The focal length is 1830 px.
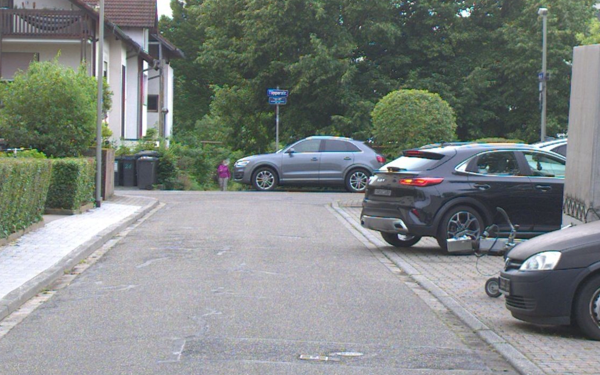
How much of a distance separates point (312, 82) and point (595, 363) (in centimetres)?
4101

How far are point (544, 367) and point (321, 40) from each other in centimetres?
4242

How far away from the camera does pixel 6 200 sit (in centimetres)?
2091

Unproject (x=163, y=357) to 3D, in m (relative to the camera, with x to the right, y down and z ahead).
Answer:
(-0.93, 1.15, 12.58)

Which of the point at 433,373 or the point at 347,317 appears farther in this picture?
the point at 347,317

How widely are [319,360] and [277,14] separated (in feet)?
138

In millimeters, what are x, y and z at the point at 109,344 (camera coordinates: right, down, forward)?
(-1405, 1148, 13483)

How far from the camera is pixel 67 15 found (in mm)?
67623

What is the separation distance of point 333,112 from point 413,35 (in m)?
3.42

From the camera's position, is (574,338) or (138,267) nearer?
(574,338)

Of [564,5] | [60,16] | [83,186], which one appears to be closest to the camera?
[83,186]

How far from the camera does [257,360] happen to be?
12.3 m

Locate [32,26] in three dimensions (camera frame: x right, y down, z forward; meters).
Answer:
(-10.01, -5.97, 68.27)

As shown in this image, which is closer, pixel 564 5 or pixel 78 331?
pixel 78 331

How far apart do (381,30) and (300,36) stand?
2.54 metres

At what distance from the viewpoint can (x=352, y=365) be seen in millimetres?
12330

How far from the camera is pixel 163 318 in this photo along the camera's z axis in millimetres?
15120

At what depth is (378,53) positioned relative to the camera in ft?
194

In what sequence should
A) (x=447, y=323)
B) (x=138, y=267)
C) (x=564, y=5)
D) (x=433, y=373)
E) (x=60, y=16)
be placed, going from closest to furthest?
(x=433, y=373) < (x=447, y=323) < (x=138, y=267) < (x=564, y=5) < (x=60, y=16)

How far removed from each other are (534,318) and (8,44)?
55.1 metres

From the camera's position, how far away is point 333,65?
53.2 metres

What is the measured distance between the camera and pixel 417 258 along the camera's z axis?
77.6 ft

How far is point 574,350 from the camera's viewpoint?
1373 cm
